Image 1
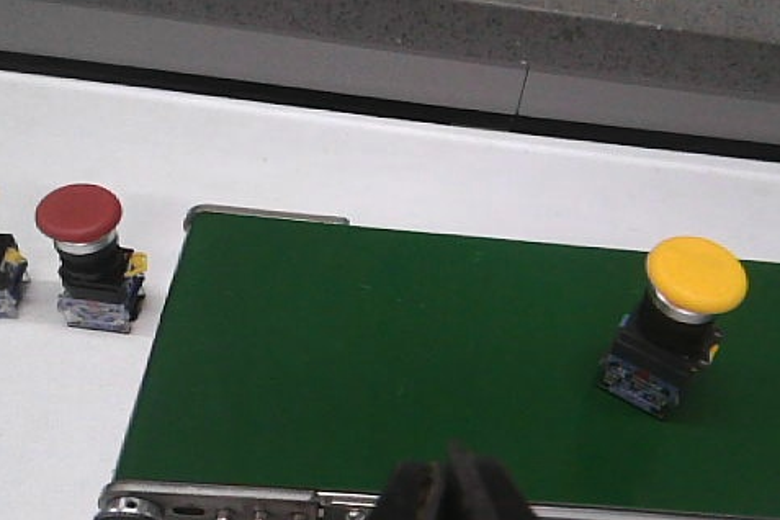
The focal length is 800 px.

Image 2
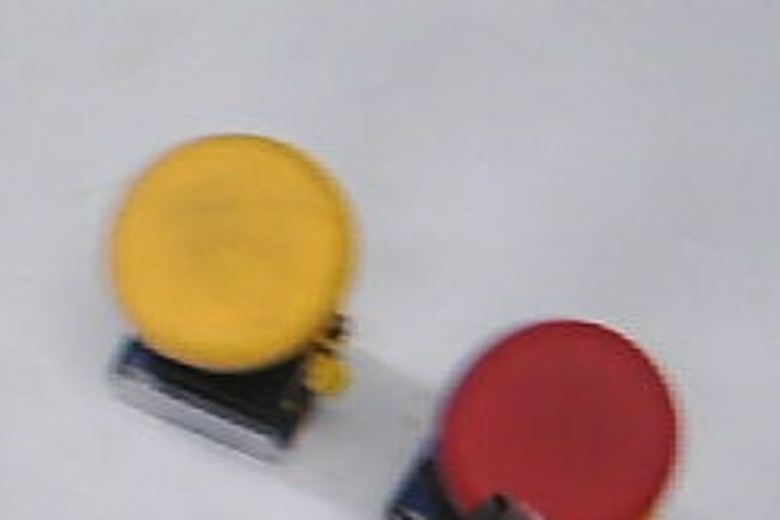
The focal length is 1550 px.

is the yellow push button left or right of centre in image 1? right
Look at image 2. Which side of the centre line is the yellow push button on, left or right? left
